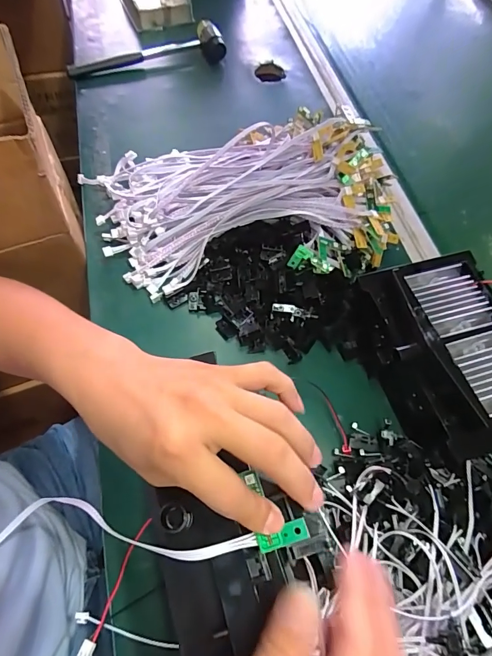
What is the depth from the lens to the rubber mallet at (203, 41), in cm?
67.2
